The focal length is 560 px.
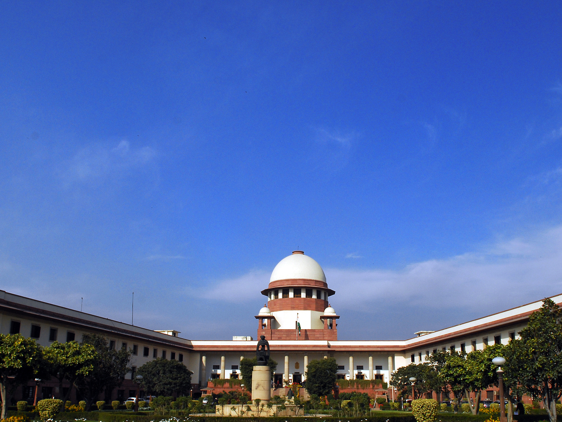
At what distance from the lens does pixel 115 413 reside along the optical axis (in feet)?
84.8

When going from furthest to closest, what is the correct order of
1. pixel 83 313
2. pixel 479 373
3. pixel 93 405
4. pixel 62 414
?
pixel 83 313
pixel 93 405
pixel 479 373
pixel 62 414

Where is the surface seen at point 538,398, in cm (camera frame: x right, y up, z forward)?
(1161, -845, 2480)

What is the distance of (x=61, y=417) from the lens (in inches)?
1034

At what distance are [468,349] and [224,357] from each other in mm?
28495

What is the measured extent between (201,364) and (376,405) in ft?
87.9

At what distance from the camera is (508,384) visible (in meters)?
24.2

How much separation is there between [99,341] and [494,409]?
25.0 metres

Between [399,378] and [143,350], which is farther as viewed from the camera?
[143,350]

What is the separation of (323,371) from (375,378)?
663 inches

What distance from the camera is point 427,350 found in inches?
2262

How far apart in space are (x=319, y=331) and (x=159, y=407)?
33.7 meters

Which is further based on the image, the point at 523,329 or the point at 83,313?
the point at 83,313

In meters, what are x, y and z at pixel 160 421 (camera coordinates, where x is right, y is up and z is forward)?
(-4.45, -7.79, 20.49)

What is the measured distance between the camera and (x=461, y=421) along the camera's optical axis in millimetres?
27629

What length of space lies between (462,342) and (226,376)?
2784cm

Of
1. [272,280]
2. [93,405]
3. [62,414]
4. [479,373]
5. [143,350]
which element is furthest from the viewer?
[272,280]

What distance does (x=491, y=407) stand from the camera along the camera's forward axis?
2987cm

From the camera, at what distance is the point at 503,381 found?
73.2 ft

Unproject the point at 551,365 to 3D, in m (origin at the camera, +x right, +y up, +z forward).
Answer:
(11.08, -6.31, 22.59)

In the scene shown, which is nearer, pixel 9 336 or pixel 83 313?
pixel 9 336

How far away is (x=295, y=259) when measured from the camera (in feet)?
220

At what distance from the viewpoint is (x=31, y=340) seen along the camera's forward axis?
28519mm
